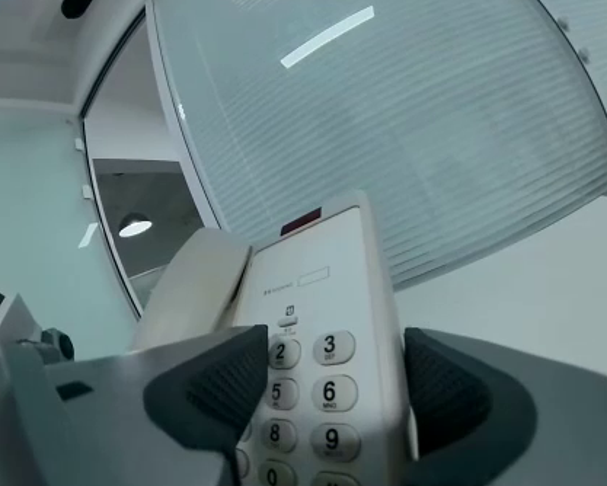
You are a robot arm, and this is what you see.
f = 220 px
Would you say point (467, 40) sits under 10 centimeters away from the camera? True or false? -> False
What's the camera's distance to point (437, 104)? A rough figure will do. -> ~35 centimeters
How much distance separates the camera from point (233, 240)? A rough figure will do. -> ~15 centimeters
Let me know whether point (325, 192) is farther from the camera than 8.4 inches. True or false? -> True
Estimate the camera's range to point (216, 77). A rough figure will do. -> ~54 centimeters
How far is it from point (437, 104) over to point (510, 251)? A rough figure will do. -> ~35 centimeters
